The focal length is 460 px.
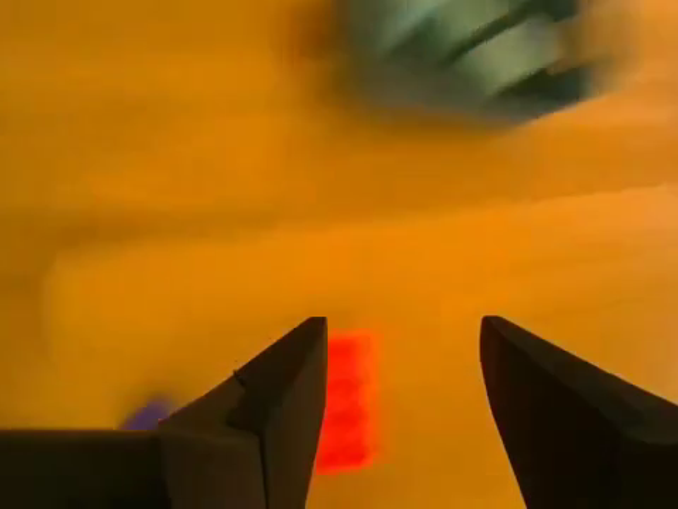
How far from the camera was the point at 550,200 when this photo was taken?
0.897ft

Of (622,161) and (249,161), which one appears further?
(622,161)

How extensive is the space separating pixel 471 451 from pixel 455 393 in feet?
0.111

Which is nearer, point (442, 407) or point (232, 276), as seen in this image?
point (232, 276)

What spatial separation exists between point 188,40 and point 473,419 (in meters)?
0.252

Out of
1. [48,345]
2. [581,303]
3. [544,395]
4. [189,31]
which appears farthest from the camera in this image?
[581,303]

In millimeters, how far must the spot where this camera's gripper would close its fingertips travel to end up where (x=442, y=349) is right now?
153

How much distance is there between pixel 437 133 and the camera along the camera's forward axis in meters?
0.267

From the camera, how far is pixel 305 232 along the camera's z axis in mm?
239

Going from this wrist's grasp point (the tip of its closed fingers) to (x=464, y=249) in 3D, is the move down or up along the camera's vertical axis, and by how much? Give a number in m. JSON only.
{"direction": "up", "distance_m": 0.023}

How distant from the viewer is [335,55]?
0.836 feet

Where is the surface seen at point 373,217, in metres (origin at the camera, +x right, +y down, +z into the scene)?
(0.019, -0.020, 0.251)

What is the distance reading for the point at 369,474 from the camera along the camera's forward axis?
0.233 meters

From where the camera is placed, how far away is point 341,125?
253mm

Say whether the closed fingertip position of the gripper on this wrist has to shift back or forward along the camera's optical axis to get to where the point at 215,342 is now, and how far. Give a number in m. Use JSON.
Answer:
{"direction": "forward", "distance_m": 0.108}

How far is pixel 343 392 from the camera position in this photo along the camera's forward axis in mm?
228

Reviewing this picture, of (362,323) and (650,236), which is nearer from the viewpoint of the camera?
(362,323)

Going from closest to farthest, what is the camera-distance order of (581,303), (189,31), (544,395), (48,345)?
(544,395) → (48,345) → (189,31) → (581,303)

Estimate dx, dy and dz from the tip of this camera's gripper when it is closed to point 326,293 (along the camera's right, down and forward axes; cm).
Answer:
(-2.0, 0.0, 12.9)

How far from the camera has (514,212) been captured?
10.59 inches

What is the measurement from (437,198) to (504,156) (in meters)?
0.052

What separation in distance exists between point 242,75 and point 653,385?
0.302 metres

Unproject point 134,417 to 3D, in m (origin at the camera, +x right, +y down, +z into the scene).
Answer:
(-0.089, 0.071, 0.200)

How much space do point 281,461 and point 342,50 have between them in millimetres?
239

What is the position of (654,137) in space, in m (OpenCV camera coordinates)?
(0.212, -0.078, 0.297)

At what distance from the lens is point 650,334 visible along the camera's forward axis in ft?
0.909

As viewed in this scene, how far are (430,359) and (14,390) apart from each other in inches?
7.57
